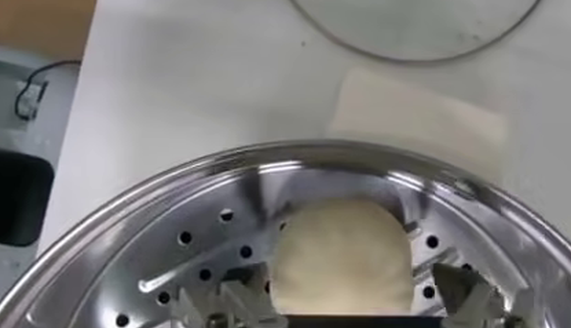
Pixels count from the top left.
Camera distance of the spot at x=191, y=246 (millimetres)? 268 mm
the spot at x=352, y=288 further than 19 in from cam no
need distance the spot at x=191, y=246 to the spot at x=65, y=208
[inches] 7.5 in
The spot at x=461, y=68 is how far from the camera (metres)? 0.392 m
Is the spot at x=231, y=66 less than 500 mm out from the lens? yes
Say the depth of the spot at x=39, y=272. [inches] 9.7 in
